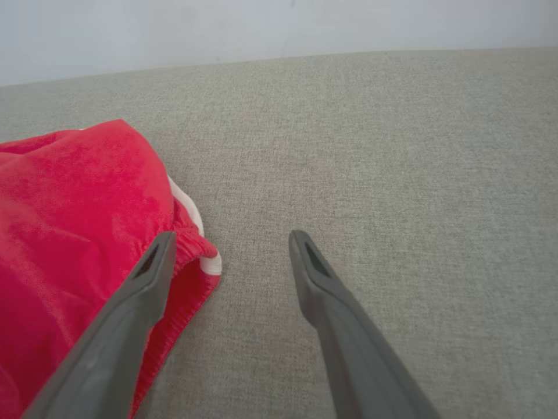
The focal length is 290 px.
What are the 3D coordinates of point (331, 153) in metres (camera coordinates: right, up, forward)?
(0.032, 0.035, 0.183)

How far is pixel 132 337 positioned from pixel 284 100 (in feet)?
0.65

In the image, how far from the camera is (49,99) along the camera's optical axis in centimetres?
25.4

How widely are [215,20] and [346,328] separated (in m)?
0.43

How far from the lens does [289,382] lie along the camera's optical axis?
0.12 metres

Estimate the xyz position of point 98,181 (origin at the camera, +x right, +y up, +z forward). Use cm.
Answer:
(-8.9, 1.4, 13.0)

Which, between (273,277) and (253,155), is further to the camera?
(253,155)

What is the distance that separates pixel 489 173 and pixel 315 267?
13.5 centimetres

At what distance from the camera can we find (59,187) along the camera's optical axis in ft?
0.41

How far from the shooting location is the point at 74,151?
5.24 inches

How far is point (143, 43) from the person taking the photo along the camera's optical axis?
0.40 metres

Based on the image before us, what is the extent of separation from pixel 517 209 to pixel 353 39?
1.070 feet

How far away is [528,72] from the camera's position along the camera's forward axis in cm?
23.4

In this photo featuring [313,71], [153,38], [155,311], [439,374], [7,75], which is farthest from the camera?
[7,75]

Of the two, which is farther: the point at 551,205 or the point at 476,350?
the point at 551,205

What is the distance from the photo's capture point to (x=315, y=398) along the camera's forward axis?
4.44 inches

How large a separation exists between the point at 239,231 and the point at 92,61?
46.9 cm

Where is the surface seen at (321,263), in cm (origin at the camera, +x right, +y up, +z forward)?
(1.3, -1.7, 9.1)

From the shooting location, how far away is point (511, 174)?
16.9cm

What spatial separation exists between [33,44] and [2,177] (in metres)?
0.47

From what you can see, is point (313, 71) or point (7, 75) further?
point (7, 75)

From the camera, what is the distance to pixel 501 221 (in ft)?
0.50

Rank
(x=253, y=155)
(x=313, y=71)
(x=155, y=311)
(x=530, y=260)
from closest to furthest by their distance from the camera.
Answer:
(x=155, y=311) < (x=530, y=260) < (x=253, y=155) < (x=313, y=71)
